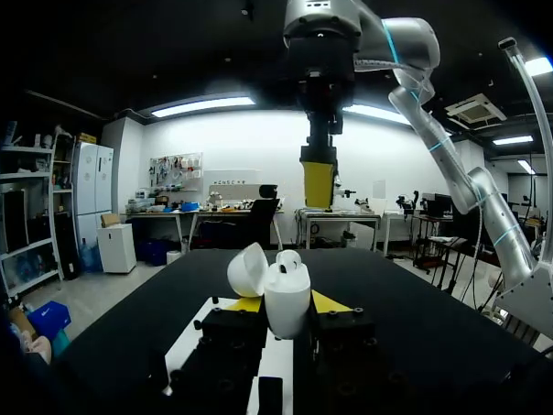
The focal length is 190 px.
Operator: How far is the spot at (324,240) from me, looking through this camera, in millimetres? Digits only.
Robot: 2888
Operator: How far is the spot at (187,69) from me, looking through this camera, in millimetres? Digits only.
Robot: 2311
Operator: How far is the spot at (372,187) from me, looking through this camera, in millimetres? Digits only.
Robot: 3065
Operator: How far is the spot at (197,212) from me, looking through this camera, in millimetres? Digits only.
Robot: 2620
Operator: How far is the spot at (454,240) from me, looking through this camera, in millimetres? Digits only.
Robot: 714
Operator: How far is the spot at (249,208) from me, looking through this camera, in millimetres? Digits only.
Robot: 2792
